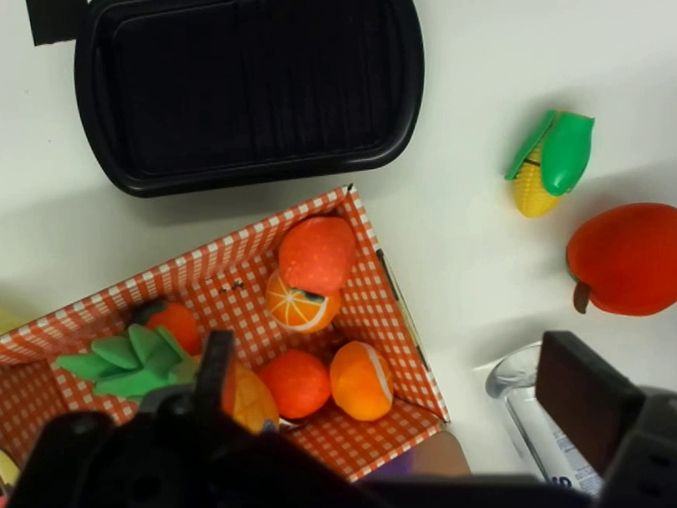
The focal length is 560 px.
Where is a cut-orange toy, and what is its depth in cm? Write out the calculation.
Location: (301, 310)
Edge pixels: (265, 294), (334, 317)
Apparent size = sqrt((334 - 265)**2 + (317 - 294)**2) = 73 px
Real size ~ 5.3 cm
Distance from the camera = focal length * real size / apparent size = 560 * 5.3 / 73 = 40.7 cm
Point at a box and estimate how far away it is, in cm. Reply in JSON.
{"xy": [8, 385], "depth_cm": 35.8}
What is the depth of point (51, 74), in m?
0.455
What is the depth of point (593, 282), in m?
0.392
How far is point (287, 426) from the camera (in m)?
0.443
